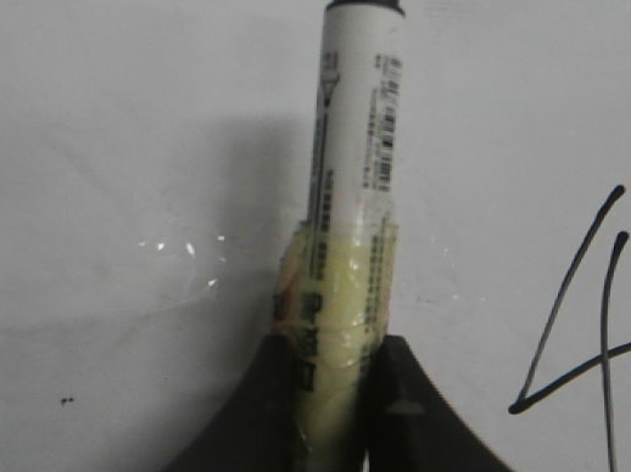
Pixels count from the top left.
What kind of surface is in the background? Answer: It is a pale, whitish-grey surface with a few shiny spots and dark marks.
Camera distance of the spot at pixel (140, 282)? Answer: Roughly 13.8 cm.
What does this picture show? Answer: A close-up shows a white marker-like pen with dark printing and a dark end held between the gripper's fingers, with yellowish translucent material around it, over a pale surface with black pen strokes at the right.
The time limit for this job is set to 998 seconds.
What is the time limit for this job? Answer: The time limit is 998 seconds.
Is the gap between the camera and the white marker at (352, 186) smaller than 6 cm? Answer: No.
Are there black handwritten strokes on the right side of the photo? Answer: Yes, there are black handwritten strokes on the right side.
